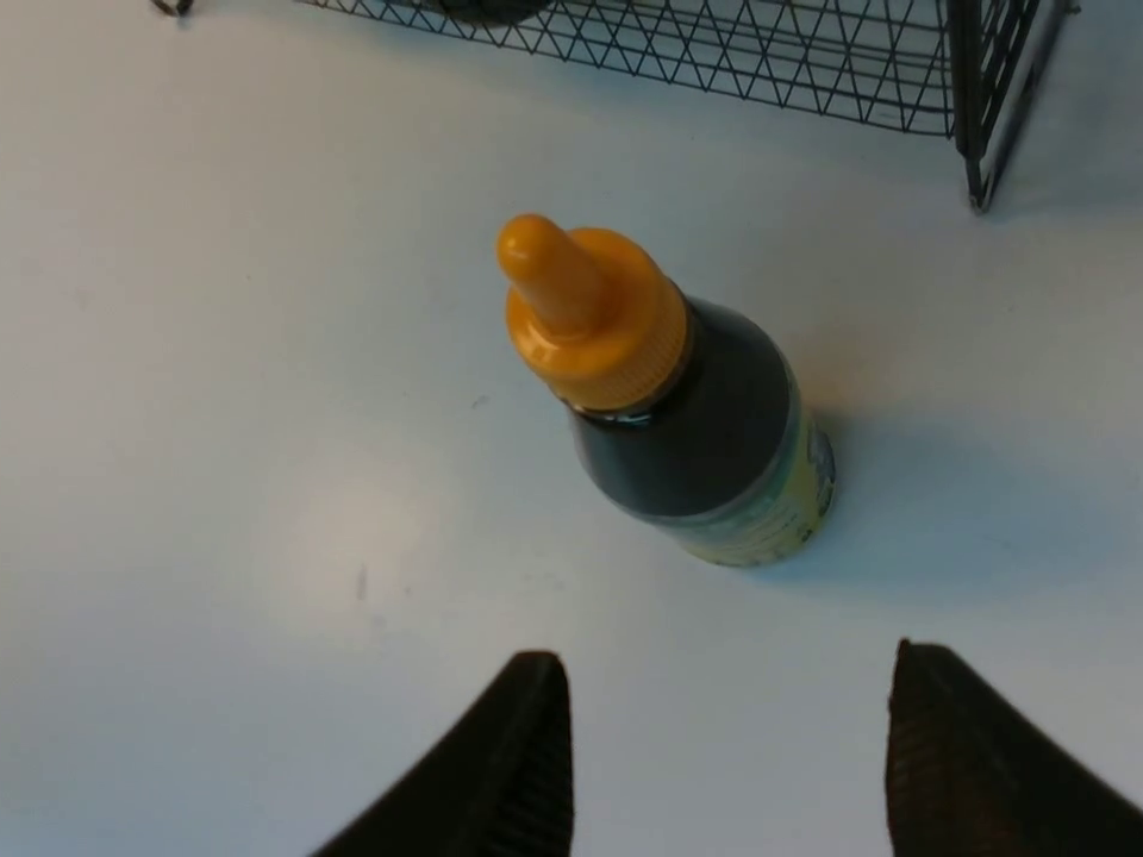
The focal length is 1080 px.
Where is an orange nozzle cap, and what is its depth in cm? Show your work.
Position in the image: (597, 313)
Opposite edges: (526, 365), (641, 250)
Size in pixels = √((641 − 526)² + (365 − 250)²) = 163 px
Real size ≈ 3.2 cm
Depth = focal length × real size ÷ size in pixels = 1080 × 3.2 ÷ 163 = 21.2 cm
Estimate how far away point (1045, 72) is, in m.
0.381
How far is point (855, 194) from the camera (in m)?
0.387
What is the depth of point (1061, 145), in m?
0.371
